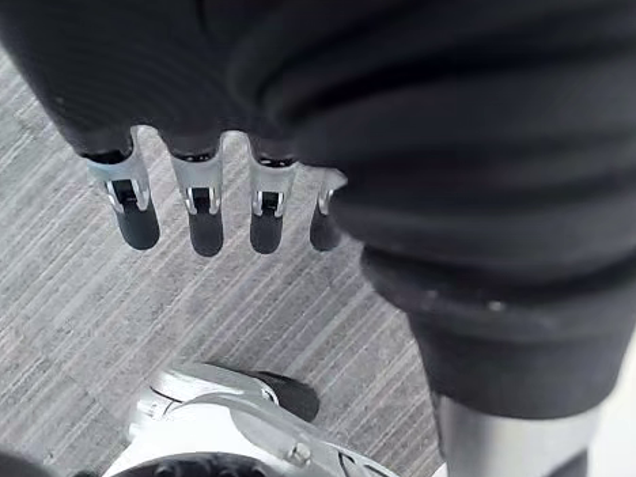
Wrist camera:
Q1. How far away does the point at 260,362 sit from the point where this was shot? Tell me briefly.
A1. Estimated at 50.0 centimeters.

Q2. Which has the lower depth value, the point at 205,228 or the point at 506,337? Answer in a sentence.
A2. The point at 506,337 is closer.

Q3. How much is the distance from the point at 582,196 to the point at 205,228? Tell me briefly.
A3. 16.0 centimeters

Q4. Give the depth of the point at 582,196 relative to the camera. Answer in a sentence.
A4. The depth is 5.6 centimeters.

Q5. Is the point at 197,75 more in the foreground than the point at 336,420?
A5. yes

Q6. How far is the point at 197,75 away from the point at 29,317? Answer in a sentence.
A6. They're about 54.4 centimeters apart.

